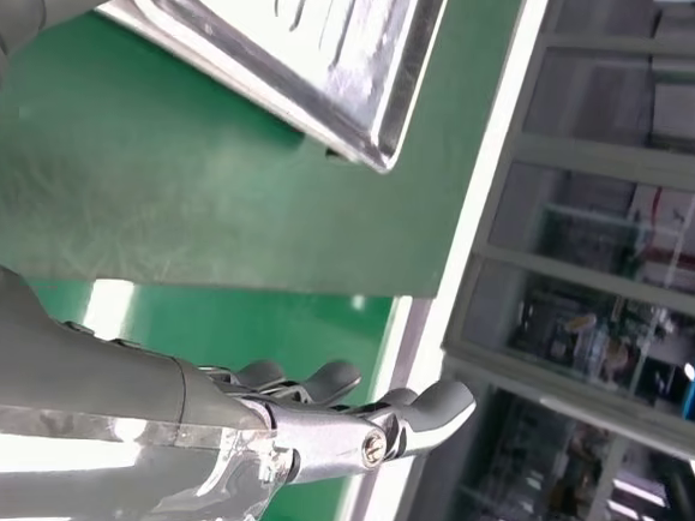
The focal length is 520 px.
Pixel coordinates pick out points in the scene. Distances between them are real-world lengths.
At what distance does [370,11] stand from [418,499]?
2821 millimetres

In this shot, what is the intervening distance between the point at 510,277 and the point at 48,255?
2.626 metres

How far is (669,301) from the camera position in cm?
234.7

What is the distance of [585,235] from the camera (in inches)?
100.82

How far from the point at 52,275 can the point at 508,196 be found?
8.774ft

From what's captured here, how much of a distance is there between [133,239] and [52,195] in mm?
59

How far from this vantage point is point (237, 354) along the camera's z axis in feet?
1.588

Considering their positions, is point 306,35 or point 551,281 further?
point 551,281

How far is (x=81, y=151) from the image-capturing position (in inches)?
11.12

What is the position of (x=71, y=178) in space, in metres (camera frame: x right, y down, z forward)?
(-0.153, -0.045, 0.282)

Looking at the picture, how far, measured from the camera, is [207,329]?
44.1 centimetres

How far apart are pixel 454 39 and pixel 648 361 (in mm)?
2295

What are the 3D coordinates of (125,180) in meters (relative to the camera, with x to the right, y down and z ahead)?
(-0.135, -0.048, 0.310)

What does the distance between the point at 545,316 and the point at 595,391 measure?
1.378 ft

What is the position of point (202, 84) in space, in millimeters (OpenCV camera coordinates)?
(-96, -116, 340)

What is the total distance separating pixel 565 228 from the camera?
2602 mm

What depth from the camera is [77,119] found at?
0.908 feet

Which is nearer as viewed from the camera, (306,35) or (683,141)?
(306,35)

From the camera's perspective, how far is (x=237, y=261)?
40.8 centimetres

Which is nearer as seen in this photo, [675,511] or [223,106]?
[223,106]

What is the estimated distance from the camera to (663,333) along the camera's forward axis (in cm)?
236.3
